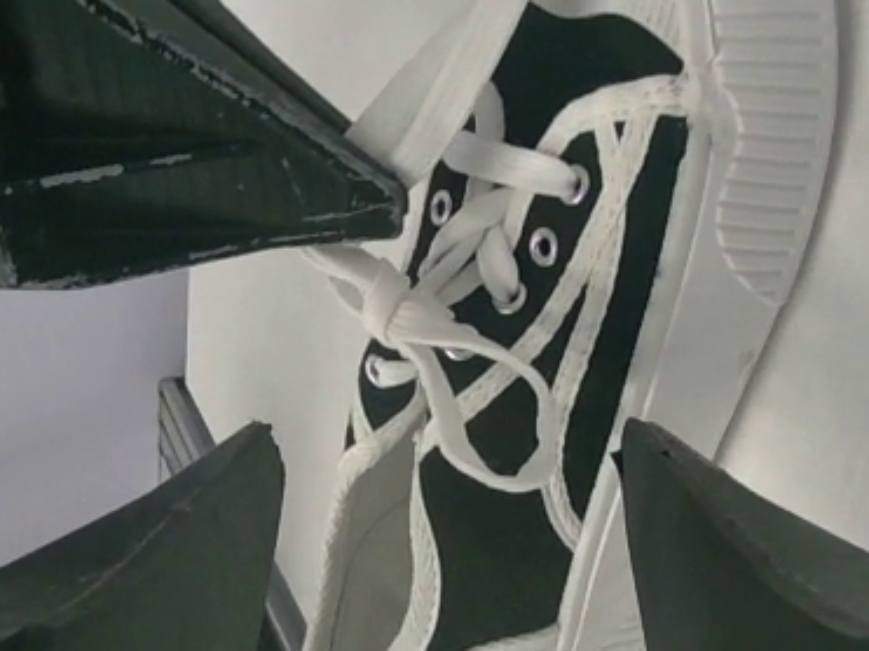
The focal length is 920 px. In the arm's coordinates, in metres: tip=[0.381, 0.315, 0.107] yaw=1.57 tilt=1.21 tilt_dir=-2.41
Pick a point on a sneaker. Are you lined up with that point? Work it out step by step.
Sneaker: pixel (610, 129)
Where the gripper would land if lowered vertically: (829, 392)
Offset right in the picture: about -0.021 m
Offset up in the picture: about 0.054 m
Picture right, in the arm's axes = (cos(yaw), sin(yaw)) = (cos(1.57), sin(1.57)) = (0.001, 1.000)
Picture up, in the arm's axes = (-sin(yaw), cos(yaw)) = (-1.000, 0.001)
Move = offset right * picture right + offset up * picture up = -0.021 * (0.001, 1.000) + 0.054 * (-1.000, 0.001) = (-0.054, -0.021) m
Goal = tip + move = (0.381, 0.315) + (-0.054, -0.021) = (0.327, 0.294) m
Length of the move = sqrt((-0.054)^2 + (-0.021)^2) = 0.058 m
Lined up (within 0.02 m)? 0.058 >= 0.02, so no
